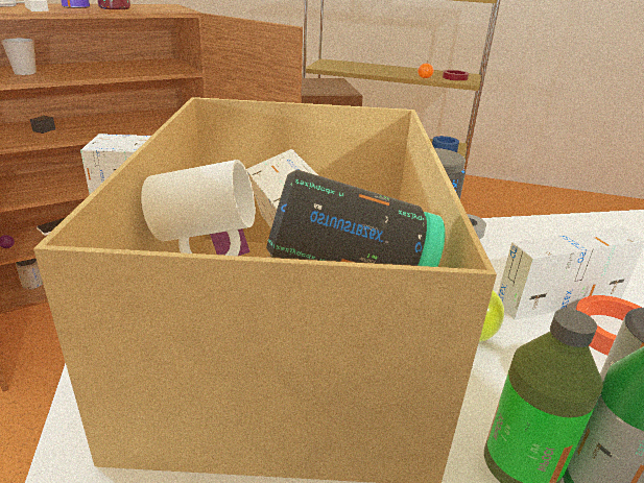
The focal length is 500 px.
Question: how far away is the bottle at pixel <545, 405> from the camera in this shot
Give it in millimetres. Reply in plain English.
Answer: Seen from the camera, the bottle at pixel <545, 405> lies at a depth of 379 mm.

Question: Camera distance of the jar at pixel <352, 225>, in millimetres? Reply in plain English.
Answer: The jar at pixel <352, 225> is at a depth of 365 mm.

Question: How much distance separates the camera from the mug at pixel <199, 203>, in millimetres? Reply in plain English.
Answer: Along the camera's viewing axis, the mug at pixel <199, 203> is 464 mm out.

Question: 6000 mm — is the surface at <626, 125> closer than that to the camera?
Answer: yes

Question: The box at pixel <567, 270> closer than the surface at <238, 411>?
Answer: no

